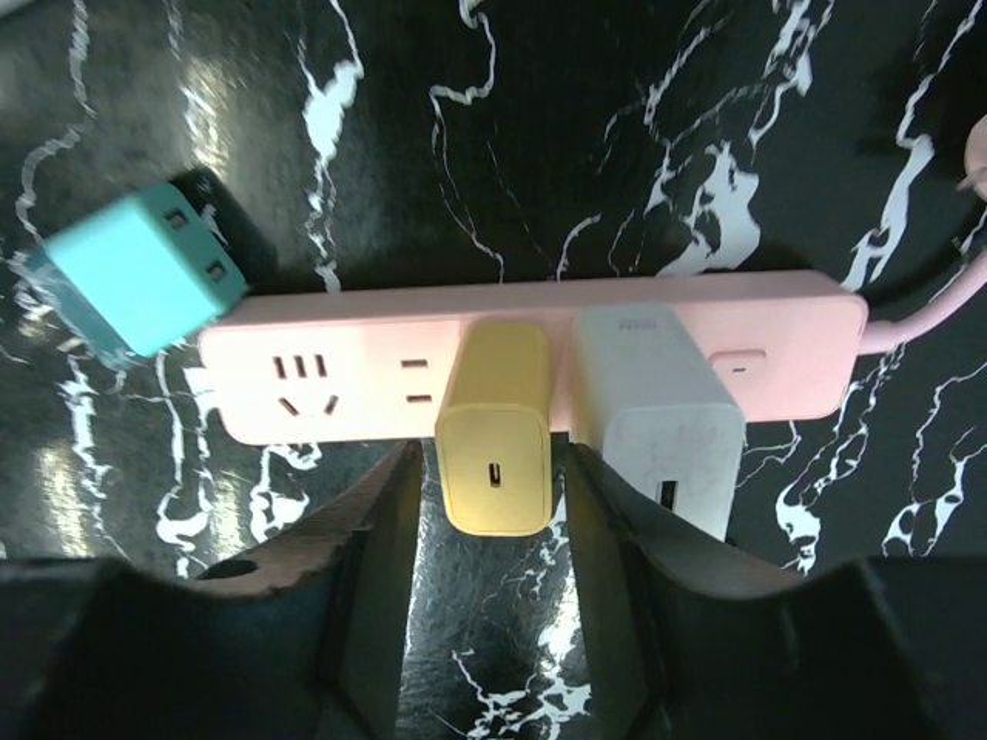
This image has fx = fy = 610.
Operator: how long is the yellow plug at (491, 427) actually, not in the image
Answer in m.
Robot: My estimate is 0.060 m.
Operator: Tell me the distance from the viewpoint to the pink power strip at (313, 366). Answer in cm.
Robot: 18.5 cm from the camera.
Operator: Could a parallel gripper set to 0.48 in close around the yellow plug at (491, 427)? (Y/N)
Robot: N
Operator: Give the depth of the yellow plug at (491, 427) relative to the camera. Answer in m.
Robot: That's 0.143 m.
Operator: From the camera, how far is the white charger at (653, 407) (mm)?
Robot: 129 mm.
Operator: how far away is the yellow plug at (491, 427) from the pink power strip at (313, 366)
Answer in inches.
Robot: ~2.8 in
